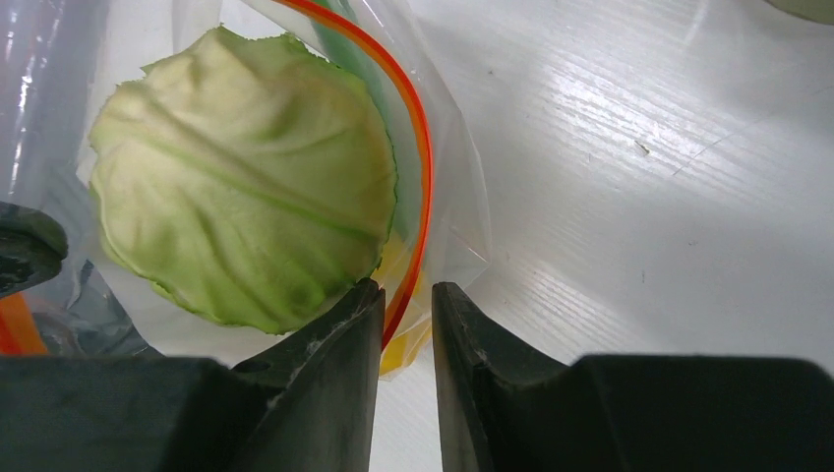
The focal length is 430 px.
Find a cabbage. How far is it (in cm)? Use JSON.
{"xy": [244, 177], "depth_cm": 11.3}
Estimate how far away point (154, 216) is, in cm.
11.3
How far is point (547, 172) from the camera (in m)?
0.229
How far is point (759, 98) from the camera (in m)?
0.182
